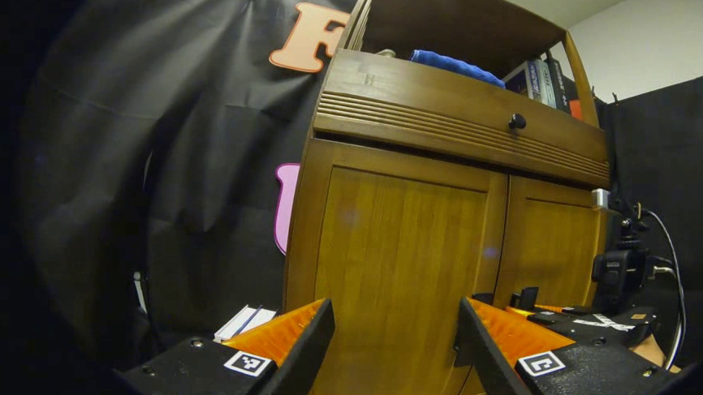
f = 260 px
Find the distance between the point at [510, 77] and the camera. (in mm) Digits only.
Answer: 555
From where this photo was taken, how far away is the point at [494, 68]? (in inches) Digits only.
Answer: 25.6
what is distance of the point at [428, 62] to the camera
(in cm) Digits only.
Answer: 33.9
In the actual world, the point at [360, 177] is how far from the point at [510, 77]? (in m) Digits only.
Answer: 0.613
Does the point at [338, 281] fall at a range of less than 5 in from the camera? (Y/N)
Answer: N
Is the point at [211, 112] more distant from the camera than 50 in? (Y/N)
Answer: N
